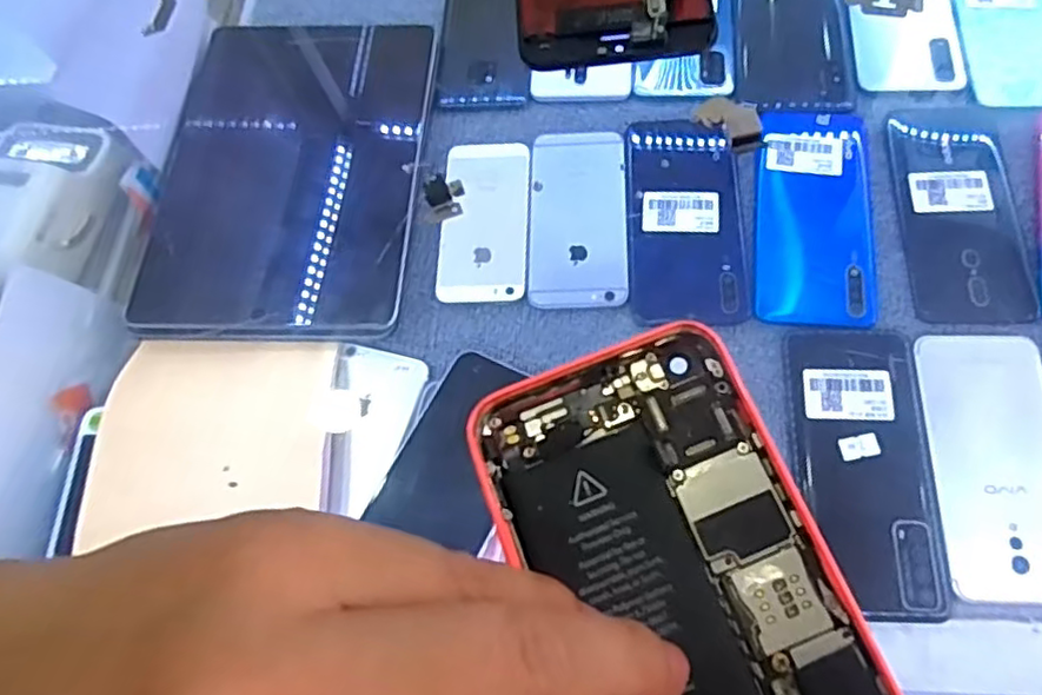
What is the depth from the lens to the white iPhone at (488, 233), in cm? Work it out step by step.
Edges: (486, 144), (479, 304)
Actual size across the view: about 10.9 cm
Size in pixels = sqrt((486 - 479)^2 + (304 - 144)^2) = 160 px
Focal length: about 740 px
Depth = focal length * actual size / size in pixels = 740 * 10.9 / 160 = 50.4 cm
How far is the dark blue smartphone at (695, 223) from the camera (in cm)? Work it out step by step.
Edges: (686, 120), (689, 320)
Actual size across the view: about 13.4 cm
Size in pixels = sqrt((689 - 686)^2 + (320 - 120)^2) = 200 px
Depth = focal length * actual size / size in pixels = 740 * 13.4 / 200 = 49.6 cm
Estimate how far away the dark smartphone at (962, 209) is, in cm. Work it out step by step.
Edges: (944, 125), (979, 326)
Actual size across the view: about 13.4 cm
Size in pixels = sqrt((979 - 944)^2 + (326 - 125)^2) = 204 px
Depth = focal length * actual size / size in pixels = 740 * 13.4 / 204 = 48.6 cm
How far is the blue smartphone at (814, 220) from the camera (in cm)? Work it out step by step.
Edges: (818, 113), (818, 328)
Actual size across the view: about 14.2 cm
Size in pixels = 328 - 113 = 215 px
Depth = focal length * actual size / size in pixels = 740 * 14.2 / 215 = 48.9 cm
